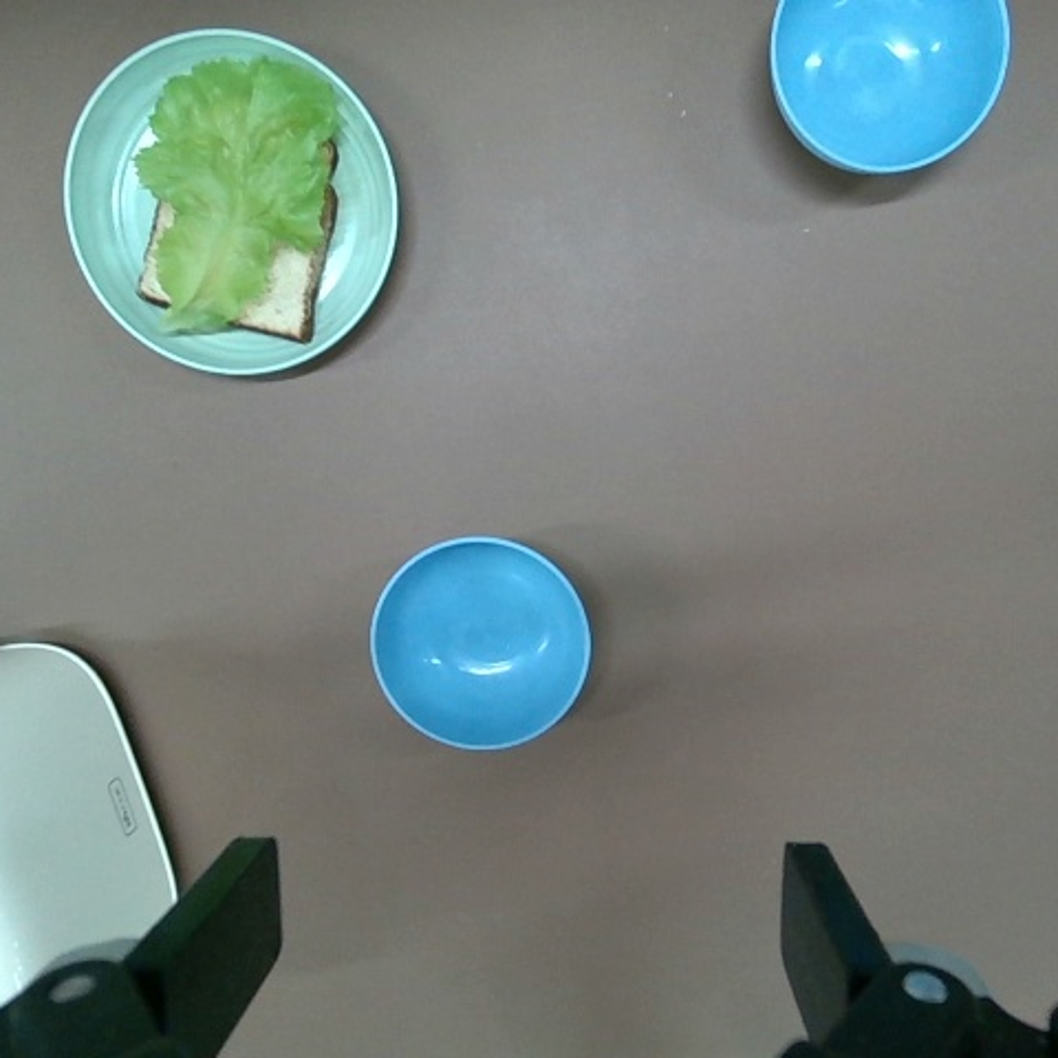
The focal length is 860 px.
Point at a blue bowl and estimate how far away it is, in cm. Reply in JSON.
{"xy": [882, 82], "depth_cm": 52.0}
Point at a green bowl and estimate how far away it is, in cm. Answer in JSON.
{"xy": [109, 208], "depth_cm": 51.9}
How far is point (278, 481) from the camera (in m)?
0.560
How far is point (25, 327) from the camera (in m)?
0.543
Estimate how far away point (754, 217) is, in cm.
53.8
